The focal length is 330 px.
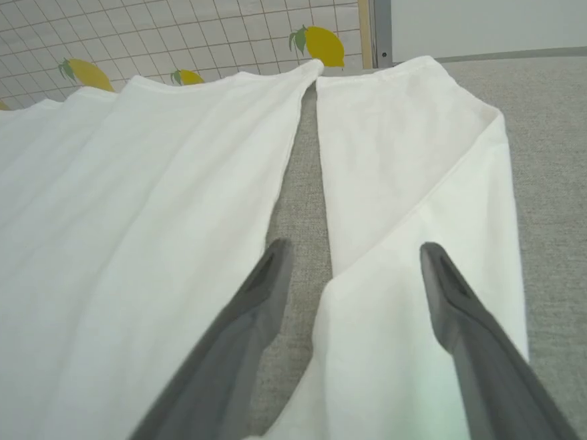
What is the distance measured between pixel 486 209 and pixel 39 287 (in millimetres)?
199

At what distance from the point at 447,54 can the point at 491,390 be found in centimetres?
98.2

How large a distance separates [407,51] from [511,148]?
0.826m

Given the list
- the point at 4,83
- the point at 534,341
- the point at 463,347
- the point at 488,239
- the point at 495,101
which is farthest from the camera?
the point at 4,83

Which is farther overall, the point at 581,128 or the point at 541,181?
the point at 581,128

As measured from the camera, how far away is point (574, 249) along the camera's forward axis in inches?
4.28

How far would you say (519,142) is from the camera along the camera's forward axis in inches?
6.16

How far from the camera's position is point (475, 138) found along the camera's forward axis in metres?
0.165

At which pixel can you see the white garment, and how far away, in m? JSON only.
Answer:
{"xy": [84, 214], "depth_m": 0.190}

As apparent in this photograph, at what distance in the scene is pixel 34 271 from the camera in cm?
16.9

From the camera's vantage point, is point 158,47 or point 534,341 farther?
point 158,47

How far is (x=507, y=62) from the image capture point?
0.754ft

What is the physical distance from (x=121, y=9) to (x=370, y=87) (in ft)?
2.479

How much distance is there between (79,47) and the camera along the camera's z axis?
836 millimetres

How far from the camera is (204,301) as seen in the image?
13.1 centimetres

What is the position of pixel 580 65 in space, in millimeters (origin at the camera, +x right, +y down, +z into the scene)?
(211, -115, 210)

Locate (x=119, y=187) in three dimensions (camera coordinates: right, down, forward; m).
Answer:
(-0.096, -0.018, 0.200)

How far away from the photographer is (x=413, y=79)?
231 mm
